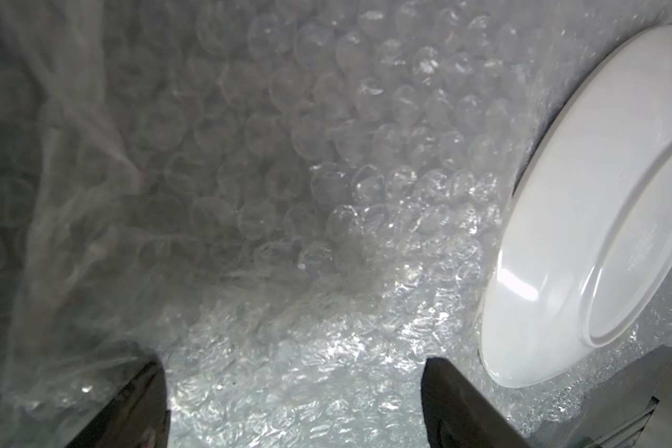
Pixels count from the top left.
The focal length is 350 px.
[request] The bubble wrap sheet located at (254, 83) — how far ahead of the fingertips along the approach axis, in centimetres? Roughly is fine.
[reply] Approximately 2 centimetres.
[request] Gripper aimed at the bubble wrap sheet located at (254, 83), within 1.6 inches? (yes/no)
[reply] No.
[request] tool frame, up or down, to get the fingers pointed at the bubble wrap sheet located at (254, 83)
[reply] Up.
